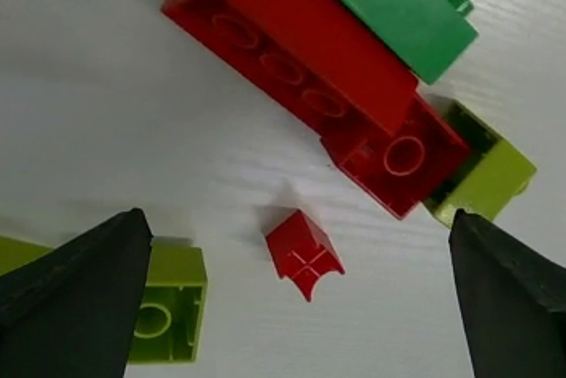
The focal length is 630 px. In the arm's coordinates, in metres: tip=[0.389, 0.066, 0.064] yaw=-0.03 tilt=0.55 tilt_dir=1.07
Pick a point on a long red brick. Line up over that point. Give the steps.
Long red brick: pixel (278, 46)
Spot straight below the gripper: (256, 142)
Gap right in the image ≈ 0.003 m
Gap up in the image ≈ 0.036 m
Image right, in the arm's axes = (cos(yaw), sin(yaw)) = (cos(-0.03), sin(-0.03)) = (1.000, -0.030)
Image up, in the arm's axes = (-sin(yaw), cos(yaw)) = (0.030, 1.000)
Move = gap right * image right + gap up * image up = 0.003 * (1.000, -0.030) + 0.036 * (0.030, 1.000) = (0.004, 0.036) m
Goal = tip + move = (0.389, 0.066) + (0.004, 0.036) = (0.393, 0.102) m
Length of the move = sqrt(0.004^2 + 0.036^2) = 0.036 m
Already lined up (within 0.02 m)? 0.036 >= 0.02, so no
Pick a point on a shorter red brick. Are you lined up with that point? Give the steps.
Shorter red brick: pixel (399, 152)
Spot straight below the gripper: (256, 142)
Gap right in the image ≈ 0.041 m
Gap up in the image ≈ -0.002 m
Image right, in the arm's axes = (cos(yaw), sin(yaw)) = (cos(-0.03), sin(-0.03)) = (1.000, -0.030)
Image up, in the arm's axes = (-sin(yaw), cos(yaw)) = (0.030, 1.000)
Move = gap right * image right + gap up * image up = 0.041 * (1.000, -0.030) + (-0.002) * (0.030, 1.000) = (0.041, -0.003) m
Goal = tip + move = (0.389, 0.066) + (0.041, -0.003) = (0.430, 0.063) m
Length of the move = sqrt(0.041^2 + (-0.003)^2) = 0.041 m
Lined up (within 0.02 m)? 0.041 >= 0.02, so no
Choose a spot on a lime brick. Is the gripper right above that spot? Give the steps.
Lime brick: pixel (489, 175)
Spot straight below the gripper: (256, 142)
Gap right in the image ≈ 0.065 m
Gap up in the image ≈ -0.006 m
Image right, in the arm's axes = (cos(yaw), sin(yaw)) = (cos(-0.03), sin(-0.03)) = (1.000, -0.030)
Image up, in the arm's axes = (-sin(yaw), cos(yaw)) = (0.030, 1.000)
Move = gap right * image right + gap up * image up = 0.065 * (1.000, -0.030) + (-0.006) * (0.030, 1.000) = (0.065, -0.008) m
Goal = tip + move = (0.389, 0.066) + (0.065, -0.008) = (0.454, 0.058) m
Length of the move = sqrt(0.065^2 + (-0.008)^2) = 0.065 m
Lined up (within 0.02 m)? 0.065 >= 0.02, so no
